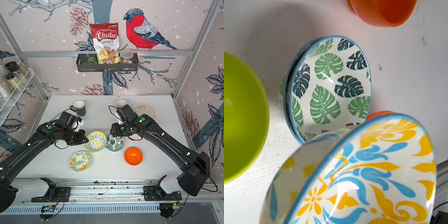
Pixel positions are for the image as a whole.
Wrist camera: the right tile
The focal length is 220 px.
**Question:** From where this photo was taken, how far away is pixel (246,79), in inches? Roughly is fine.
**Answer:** The depth is 7 inches.

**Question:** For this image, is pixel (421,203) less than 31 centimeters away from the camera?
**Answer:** Yes

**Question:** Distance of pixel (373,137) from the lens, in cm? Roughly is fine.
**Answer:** Estimated at 14 centimeters.

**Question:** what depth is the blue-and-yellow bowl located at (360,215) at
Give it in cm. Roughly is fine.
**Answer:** It's about 16 centimeters away.

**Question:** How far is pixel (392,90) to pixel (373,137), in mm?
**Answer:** Approximately 323 millimeters.

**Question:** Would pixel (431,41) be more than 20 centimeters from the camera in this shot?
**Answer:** Yes

